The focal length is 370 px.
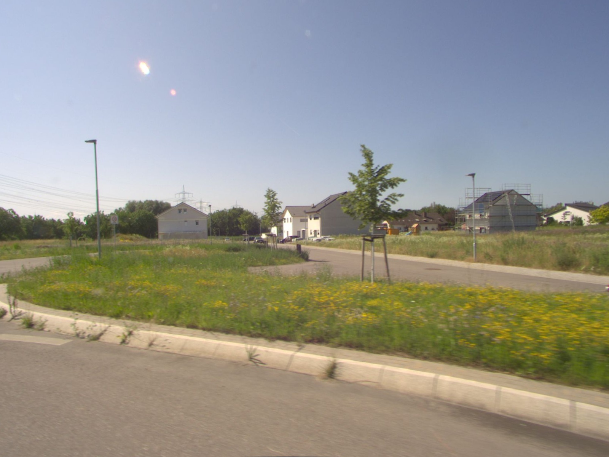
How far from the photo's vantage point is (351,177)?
38.4 feet

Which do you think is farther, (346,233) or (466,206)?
(466,206)

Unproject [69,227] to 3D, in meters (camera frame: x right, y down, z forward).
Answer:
(-26.56, -0.17, 40.96)

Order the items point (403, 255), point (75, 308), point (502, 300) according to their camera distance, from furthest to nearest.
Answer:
point (403, 255) > point (75, 308) > point (502, 300)

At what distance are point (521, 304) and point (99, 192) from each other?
2117cm

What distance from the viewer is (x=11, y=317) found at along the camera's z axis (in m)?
6.46

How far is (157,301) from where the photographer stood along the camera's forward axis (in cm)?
668

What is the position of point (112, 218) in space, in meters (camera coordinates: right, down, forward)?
(-15.17, -0.78, 28.81)

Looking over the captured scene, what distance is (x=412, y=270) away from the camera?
61.6ft

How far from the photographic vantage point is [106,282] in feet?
27.1

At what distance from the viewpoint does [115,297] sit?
6.66 m

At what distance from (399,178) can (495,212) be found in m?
73.4

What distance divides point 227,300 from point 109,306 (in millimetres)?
2005

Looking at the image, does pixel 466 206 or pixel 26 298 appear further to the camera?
pixel 466 206

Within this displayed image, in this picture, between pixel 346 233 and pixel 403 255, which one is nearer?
pixel 403 255

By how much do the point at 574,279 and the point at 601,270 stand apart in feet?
5.47

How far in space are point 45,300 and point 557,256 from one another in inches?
783

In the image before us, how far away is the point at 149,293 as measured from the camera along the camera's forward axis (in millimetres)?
6897

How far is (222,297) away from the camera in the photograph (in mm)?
6937

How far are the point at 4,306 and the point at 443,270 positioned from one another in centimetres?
1748

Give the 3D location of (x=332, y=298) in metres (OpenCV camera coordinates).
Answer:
(0.45, 1.10, 6.09)

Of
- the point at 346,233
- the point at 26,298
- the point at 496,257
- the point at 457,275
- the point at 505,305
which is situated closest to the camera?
the point at 505,305

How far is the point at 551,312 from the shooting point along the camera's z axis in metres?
4.94
